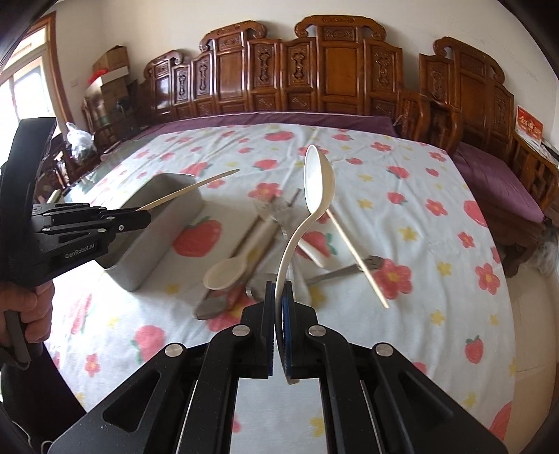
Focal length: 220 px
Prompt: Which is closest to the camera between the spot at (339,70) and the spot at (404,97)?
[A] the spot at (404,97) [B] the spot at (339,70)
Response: [A] the spot at (404,97)

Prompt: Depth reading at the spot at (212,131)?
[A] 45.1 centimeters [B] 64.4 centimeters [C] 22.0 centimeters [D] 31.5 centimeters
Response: [B] 64.4 centimeters

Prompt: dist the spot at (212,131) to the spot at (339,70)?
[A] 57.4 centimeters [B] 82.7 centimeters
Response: [B] 82.7 centimeters

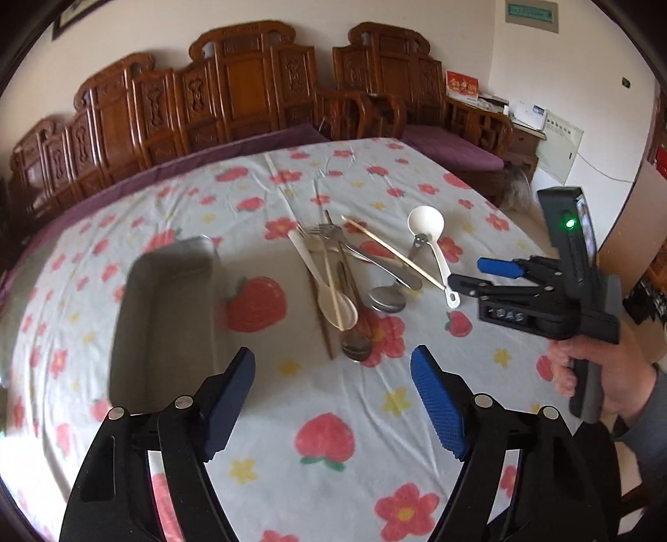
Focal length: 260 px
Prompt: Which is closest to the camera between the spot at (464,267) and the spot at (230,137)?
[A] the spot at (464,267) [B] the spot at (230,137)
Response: [A] the spot at (464,267)

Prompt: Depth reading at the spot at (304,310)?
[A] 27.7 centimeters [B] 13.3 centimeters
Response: [A] 27.7 centimeters

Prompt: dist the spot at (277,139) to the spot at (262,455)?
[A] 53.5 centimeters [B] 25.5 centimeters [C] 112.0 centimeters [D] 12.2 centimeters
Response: [C] 112.0 centimeters

